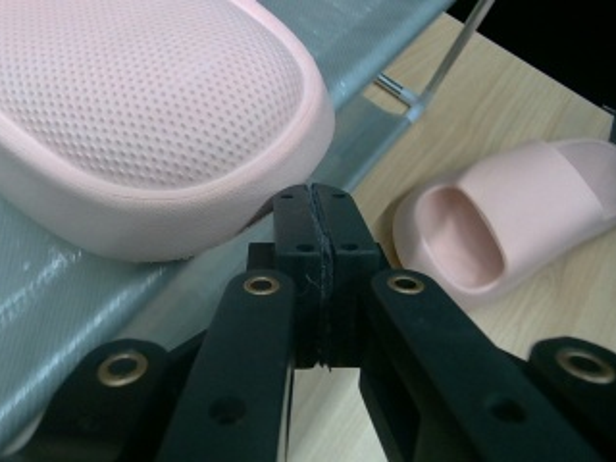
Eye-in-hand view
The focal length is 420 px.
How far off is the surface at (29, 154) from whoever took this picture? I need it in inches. ~3.6 inches
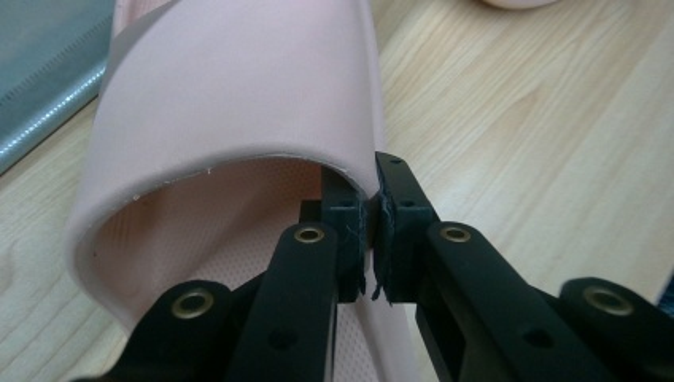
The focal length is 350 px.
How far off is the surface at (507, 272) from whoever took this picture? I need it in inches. ~2.6 inches
